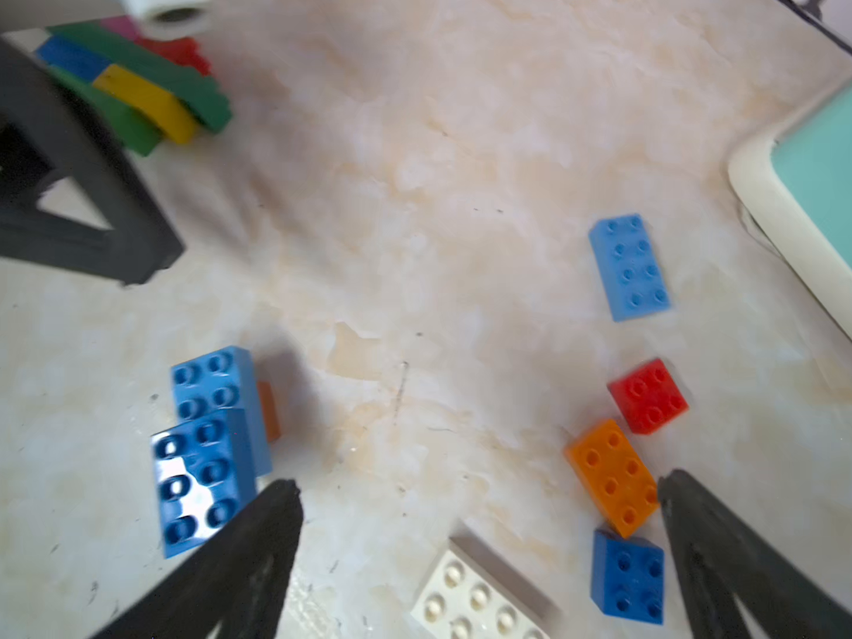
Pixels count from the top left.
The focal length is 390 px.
Q1. How far is the white brick @ (477, 603) from the end effector fingertips?
A1. around 15 centimeters

Q2. What's the straight-line gap from fingertip to the red brick @ (647, 395)?
A2. around 18 centimeters

Q3. How far forward, along the gripper's axis, is the orange brick @ (614, 475) from the tips of the jaws?
A3. around 9 centimeters

Q4. Side of the orange brick @ (614, 475) with respect to the end effector: left or right?
A4. right

